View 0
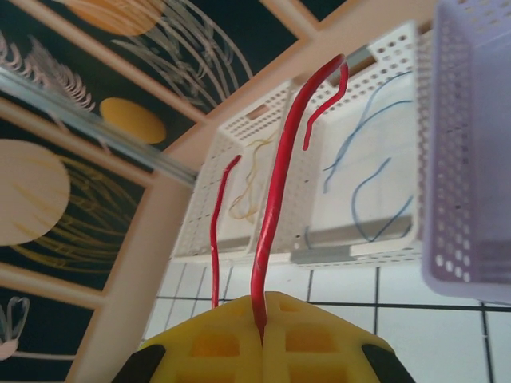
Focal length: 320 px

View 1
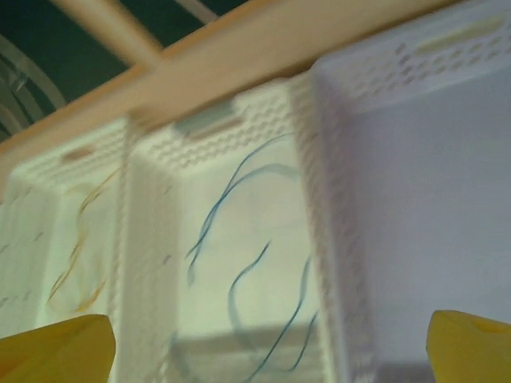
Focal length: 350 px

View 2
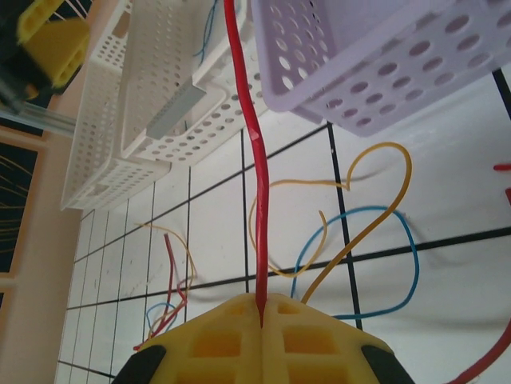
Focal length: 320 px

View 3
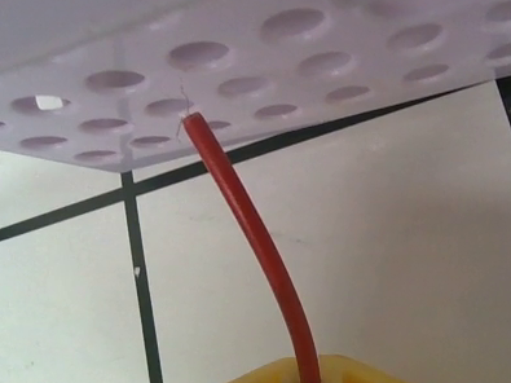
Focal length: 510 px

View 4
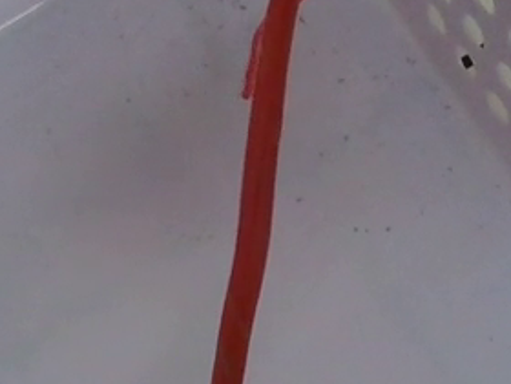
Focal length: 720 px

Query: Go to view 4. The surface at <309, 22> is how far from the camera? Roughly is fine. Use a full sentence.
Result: From where the picture was taken, the surface at <309, 22> is about 22 centimetres away.
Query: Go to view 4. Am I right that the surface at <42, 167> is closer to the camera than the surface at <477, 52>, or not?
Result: No.
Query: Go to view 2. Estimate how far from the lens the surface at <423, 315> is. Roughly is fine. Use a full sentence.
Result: The estimated depth of the surface at <423, 315> from the camera is 16 centimetres.
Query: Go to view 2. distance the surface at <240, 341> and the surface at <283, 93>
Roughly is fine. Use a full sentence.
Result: The distance separating the surface at <240, 341> and the surface at <283, 93> is roughly 13 centimetres.
